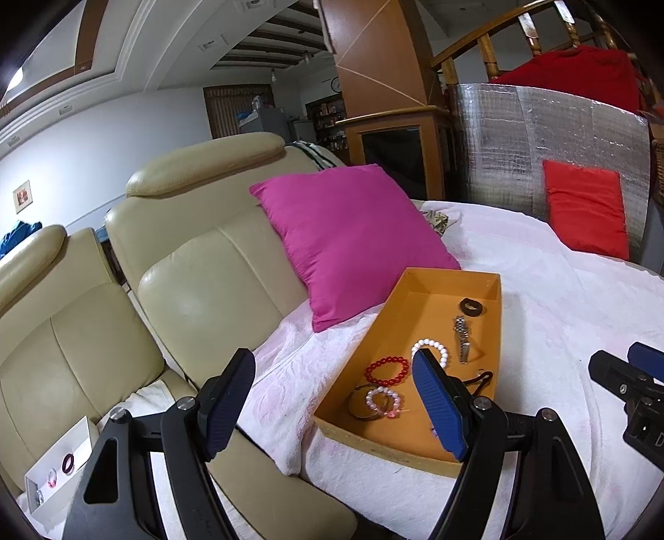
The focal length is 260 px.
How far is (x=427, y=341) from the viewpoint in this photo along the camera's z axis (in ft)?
1.269

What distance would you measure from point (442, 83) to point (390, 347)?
1.237m

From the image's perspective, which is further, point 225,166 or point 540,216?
point 540,216

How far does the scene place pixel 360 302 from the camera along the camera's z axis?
19.29 inches

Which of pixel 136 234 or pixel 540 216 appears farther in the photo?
pixel 540 216

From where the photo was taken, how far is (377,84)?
0.795 meters

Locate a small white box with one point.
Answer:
(62,461)

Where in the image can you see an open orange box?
(415, 308)

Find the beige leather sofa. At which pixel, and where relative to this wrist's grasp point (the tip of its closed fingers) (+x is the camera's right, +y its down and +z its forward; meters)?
(187, 291), offset (-0.285, -0.022, 0.319)

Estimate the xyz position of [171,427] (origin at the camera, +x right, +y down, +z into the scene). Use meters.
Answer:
(-0.051, 0.045, 0.060)

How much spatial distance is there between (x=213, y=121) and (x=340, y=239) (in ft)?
14.055

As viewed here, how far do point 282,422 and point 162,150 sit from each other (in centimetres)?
405.9

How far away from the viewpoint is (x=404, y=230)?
0.541 m

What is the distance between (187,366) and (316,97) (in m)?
5.458

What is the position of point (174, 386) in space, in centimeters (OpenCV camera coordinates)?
(-34.6, 22.5, 45.4)

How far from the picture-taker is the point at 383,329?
1.394 feet

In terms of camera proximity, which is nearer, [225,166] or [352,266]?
[352,266]

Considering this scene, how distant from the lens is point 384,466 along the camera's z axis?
0.254 m

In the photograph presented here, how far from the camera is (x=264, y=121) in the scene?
3.430 metres

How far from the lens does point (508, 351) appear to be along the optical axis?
1.074ft
